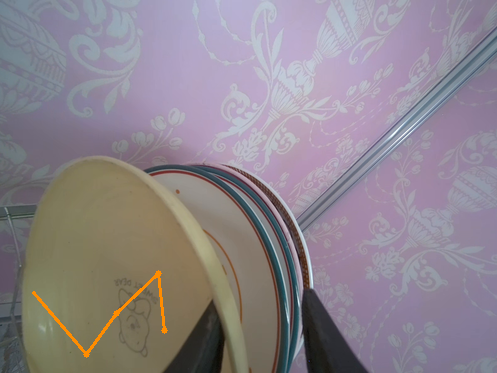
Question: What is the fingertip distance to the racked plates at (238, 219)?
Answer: 63 millimetres

